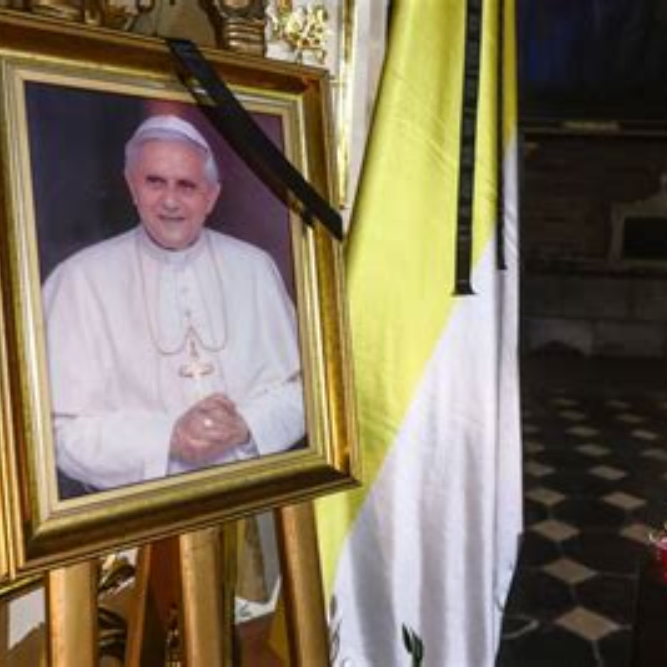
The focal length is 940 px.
Tell me how far into the scene the black mourning ribbon at (251, 138) sits, measured from the camera.
Answer: 4.7ft
Would the point at (405, 438) be farther from the viewpoint than the point at (328, 308)? Reply YES or NO.
Answer: YES
What distance separates the point at (171, 468) from the camera?
Answer: 4.5ft
How far is the point at (171, 468) away from the black mourning ribbon at (251, 138)?
Answer: 1.7ft
How far is the point at (405, 438) to the point at (133, 263)?
Answer: 3.0ft
How far does the point at (133, 263) lie from the point of view of this shot?
Answer: 4.5ft
